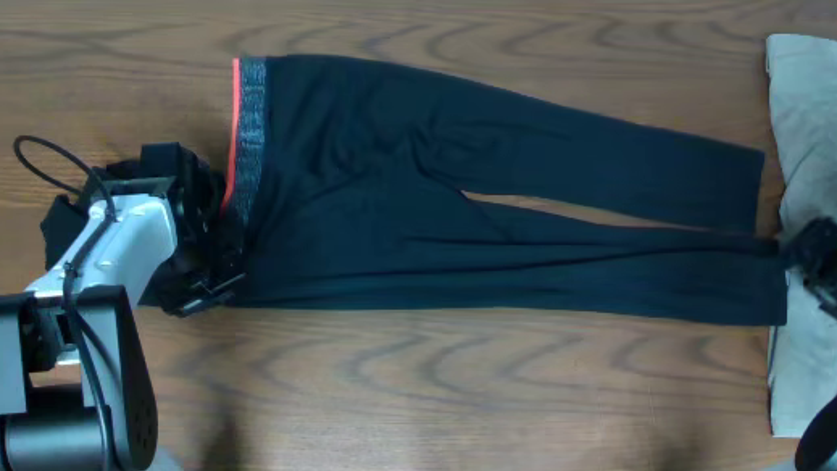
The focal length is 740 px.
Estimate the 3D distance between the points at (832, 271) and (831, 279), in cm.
1.3
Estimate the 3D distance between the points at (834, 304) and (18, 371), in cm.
76.3
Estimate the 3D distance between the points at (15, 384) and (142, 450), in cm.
9.1
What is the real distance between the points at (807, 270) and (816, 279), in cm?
1.4
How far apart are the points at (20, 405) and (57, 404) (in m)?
0.022
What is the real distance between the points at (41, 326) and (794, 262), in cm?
72.0
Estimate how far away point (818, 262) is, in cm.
77.0
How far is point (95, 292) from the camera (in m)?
0.482
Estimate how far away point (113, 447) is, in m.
0.468
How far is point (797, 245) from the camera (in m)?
0.780
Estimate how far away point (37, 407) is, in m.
0.476
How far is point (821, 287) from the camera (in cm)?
76.9
